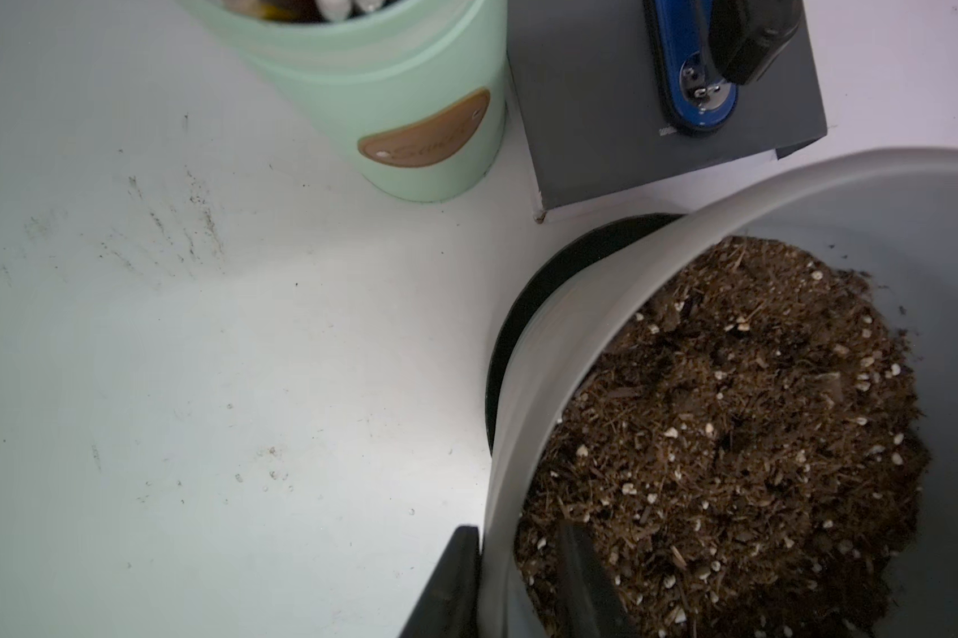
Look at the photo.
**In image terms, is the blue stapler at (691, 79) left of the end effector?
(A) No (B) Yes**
A

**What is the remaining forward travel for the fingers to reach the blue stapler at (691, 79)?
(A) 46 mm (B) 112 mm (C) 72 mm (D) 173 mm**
D

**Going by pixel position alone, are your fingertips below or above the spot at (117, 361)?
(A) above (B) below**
B

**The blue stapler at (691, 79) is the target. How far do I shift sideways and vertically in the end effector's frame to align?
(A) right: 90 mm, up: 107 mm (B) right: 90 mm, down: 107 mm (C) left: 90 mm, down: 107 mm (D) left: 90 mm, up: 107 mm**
A

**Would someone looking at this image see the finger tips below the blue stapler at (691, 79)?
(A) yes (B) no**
A

